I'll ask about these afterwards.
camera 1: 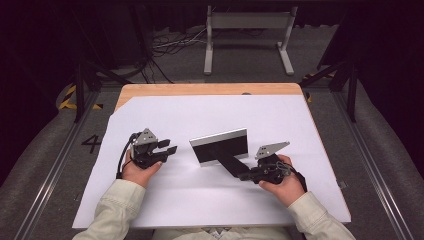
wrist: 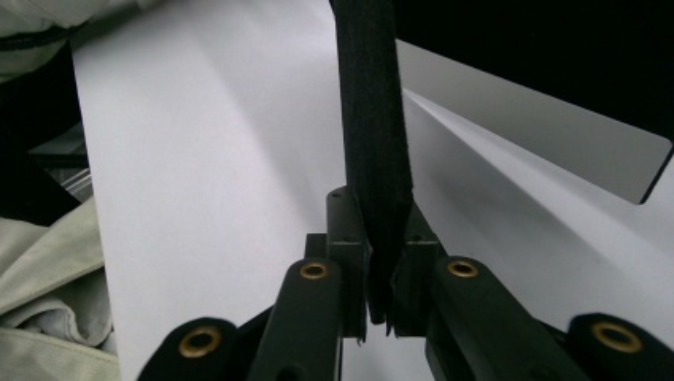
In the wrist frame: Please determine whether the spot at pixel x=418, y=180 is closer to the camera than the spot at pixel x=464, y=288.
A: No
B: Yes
A

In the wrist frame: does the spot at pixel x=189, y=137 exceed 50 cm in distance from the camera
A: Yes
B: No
B

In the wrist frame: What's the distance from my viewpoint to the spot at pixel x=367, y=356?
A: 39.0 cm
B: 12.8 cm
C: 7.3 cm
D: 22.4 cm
B

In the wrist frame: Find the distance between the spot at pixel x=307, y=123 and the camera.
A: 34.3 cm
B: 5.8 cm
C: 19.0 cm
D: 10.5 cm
C

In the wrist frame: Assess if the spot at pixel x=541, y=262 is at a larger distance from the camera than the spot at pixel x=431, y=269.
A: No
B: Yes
B

